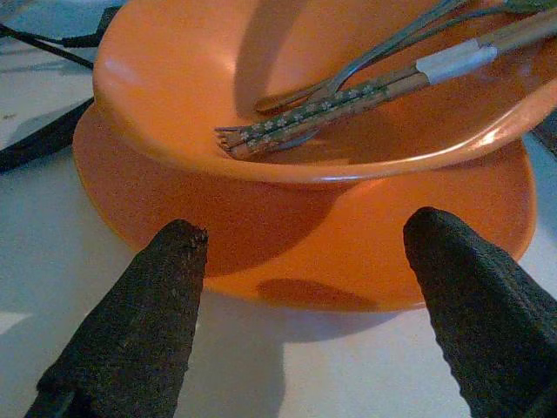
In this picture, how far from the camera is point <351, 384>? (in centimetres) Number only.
11.2
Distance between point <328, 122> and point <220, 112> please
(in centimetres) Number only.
5.6
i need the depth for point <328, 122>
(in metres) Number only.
0.151
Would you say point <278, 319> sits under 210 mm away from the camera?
yes
